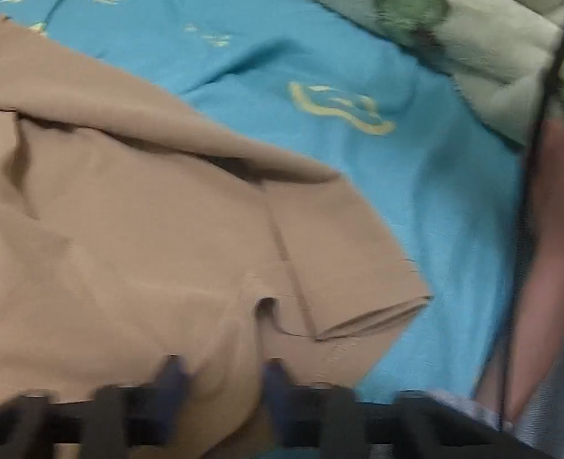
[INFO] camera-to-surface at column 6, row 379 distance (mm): 118
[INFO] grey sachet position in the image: No grey sachet visible.
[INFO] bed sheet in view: 1.
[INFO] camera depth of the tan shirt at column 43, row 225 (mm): 179
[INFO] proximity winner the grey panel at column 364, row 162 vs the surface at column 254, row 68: Grey panel not visible.
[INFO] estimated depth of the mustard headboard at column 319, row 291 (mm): Not in view.
